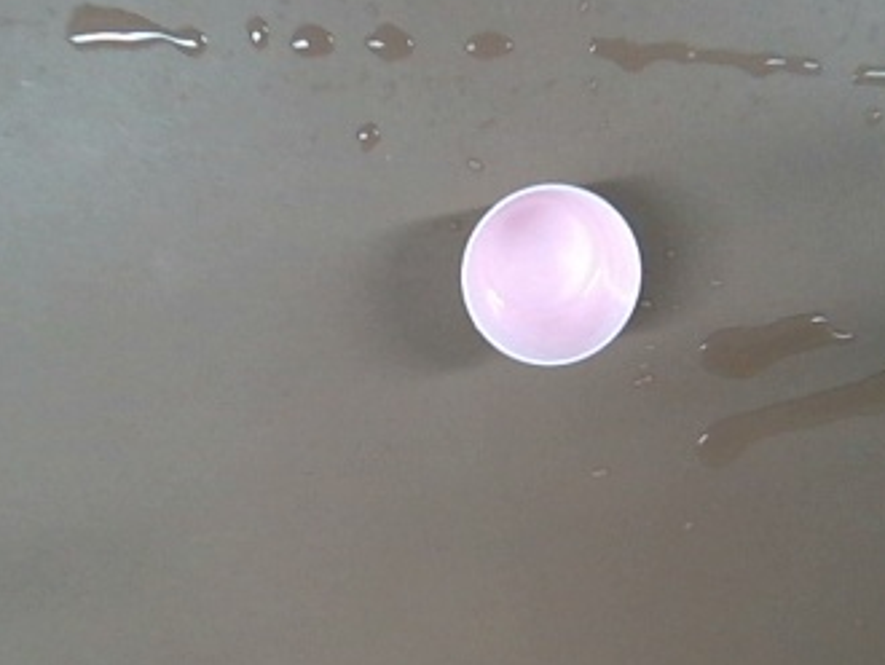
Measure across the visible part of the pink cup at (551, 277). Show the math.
Actual size ≈ 8.6 cm
Edge pixels: (551, 186), (551, 366)
Size in pixels = 366 - 186 = 180 px
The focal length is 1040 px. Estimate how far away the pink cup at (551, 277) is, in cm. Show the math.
Distance = focal length * actual size / size in pixels = 1040 * 8.6 / 180 = 49.7 cm
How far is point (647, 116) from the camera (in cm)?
50.5
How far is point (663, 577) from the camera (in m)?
0.575
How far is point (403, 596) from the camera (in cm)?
57.2
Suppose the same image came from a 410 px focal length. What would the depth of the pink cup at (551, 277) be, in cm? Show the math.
Distance = focal length * actual size / size in pixels = 410 * 8.6 / 180 = 19.6 cm
